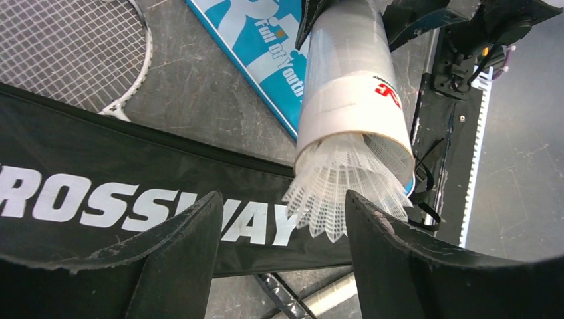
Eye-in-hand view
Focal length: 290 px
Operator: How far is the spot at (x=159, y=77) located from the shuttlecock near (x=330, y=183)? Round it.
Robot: about 30 cm
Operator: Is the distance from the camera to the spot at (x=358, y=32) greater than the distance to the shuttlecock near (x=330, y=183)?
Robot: yes
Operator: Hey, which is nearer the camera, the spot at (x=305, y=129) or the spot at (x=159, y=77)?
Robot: the spot at (x=305, y=129)
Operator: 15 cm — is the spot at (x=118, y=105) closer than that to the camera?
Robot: no
